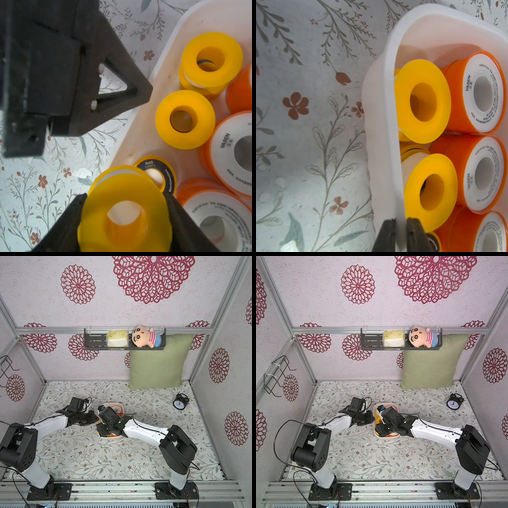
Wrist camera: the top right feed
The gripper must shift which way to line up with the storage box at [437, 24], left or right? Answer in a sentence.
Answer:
To line up with the storage box at [437, 24], the gripper must shift right.
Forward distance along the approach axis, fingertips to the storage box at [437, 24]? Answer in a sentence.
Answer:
In the gripper's forward direction, the gap from the tips to the storage box at [437, 24] measures 81 millimetres.
